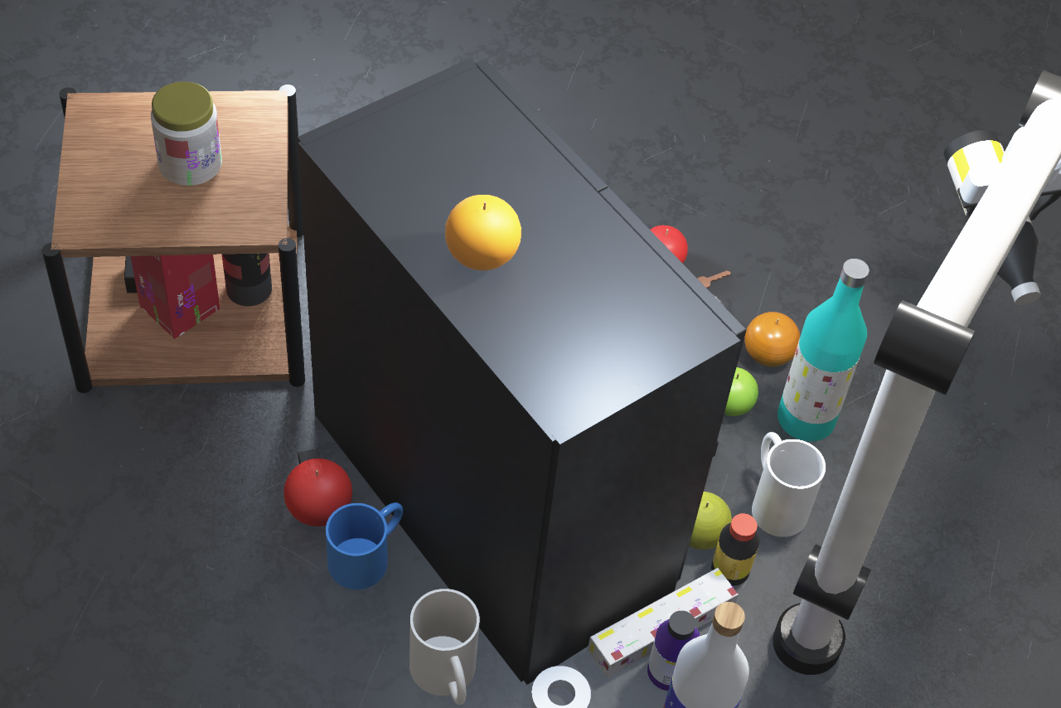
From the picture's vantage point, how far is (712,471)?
7.198 ft

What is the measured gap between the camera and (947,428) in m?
2.257

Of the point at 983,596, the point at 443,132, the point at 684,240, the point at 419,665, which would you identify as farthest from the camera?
the point at 684,240

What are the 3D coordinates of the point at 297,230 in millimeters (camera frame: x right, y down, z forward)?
(-315, -167, 2369)

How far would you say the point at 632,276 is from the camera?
173.1cm

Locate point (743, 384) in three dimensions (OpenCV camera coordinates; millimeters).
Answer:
(270, 38, 2208)

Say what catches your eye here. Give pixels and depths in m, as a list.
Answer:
- box (646, 622): 2.022 m
- key (713, 278): 2.378 m

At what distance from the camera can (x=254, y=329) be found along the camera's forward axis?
226.3 cm

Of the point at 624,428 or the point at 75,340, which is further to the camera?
the point at 75,340

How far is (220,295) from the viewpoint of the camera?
7.522 ft

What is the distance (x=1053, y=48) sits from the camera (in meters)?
2.702

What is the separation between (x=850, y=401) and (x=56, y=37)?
127.2cm

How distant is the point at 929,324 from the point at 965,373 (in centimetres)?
86.4

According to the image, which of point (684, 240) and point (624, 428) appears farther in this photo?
point (684, 240)

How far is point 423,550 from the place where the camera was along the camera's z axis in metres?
2.084

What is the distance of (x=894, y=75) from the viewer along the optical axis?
104.05 inches

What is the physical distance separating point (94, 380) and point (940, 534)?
3.522ft

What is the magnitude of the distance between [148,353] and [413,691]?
575 millimetres
